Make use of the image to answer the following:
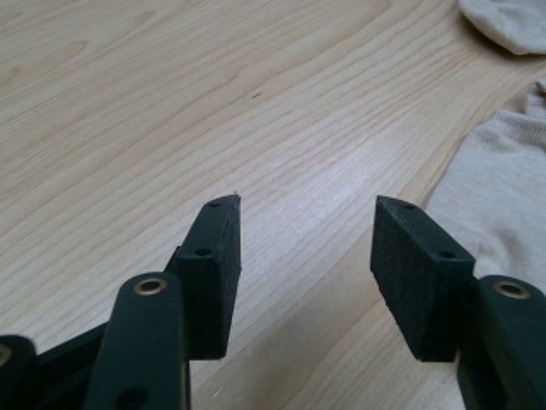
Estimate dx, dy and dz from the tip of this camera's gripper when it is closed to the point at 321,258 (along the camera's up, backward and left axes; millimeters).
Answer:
(-14, -35, -10)

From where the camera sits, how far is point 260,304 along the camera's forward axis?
13.9 centimetres

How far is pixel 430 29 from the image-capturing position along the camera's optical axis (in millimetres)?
237

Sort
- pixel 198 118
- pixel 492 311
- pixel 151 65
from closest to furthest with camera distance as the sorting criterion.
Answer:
1. pixel 492 311
2. pixel 198 118
3. pixel 151 65

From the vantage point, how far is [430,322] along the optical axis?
74mm

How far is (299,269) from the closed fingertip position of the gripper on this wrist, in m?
0.038

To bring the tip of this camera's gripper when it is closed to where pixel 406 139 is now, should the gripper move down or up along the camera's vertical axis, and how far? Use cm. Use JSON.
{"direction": "up", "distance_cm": 4.0}

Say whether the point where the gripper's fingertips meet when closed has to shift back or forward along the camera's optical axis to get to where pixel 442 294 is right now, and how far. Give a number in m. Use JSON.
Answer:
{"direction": "back", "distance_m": 0.042}

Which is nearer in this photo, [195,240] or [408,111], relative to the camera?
[195,240]

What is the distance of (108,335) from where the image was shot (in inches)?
2.22

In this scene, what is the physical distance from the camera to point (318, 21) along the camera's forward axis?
24.4 cm

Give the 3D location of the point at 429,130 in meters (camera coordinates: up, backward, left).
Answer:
(0.038, -0.187, -0.079)

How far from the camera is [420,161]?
0.176 meters

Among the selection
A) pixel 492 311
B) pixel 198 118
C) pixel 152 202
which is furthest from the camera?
pixel 198 118

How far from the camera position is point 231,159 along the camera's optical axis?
0.179 meters

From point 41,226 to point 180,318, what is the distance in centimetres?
13.1

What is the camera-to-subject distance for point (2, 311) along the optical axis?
5.48 inches

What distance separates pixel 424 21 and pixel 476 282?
0.227 m

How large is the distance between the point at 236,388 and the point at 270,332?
0.071ft

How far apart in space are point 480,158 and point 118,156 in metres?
0.172

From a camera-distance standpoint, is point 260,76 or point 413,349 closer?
point 413,349

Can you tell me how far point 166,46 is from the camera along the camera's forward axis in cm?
23.1

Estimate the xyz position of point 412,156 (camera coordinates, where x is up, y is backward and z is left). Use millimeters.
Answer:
(23, -178, -67)

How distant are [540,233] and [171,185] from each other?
15.6 centimetres

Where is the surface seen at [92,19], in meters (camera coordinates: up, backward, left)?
(0.126, -0.250, 0.123)

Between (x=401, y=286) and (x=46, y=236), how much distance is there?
14.5 cm

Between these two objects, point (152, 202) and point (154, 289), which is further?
point (152, 202)
